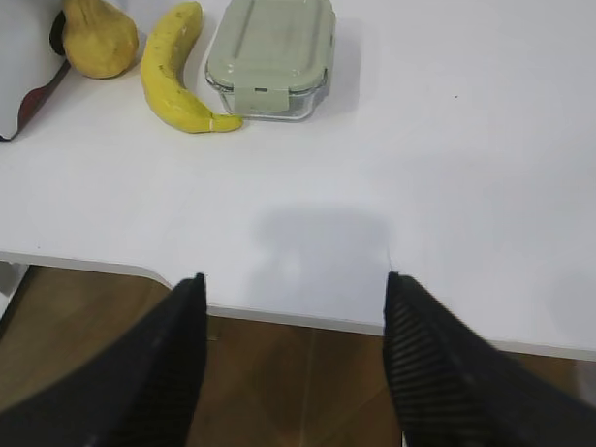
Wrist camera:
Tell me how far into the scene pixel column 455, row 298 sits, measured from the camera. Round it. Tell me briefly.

Maybe 0.34 m.

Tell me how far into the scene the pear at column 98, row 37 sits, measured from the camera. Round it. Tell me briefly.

Maybe 0.44 m.

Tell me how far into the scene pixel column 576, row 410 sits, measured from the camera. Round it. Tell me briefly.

Maybe 0.07 m.

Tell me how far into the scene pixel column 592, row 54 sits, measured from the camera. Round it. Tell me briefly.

Maybe 0.49 m.

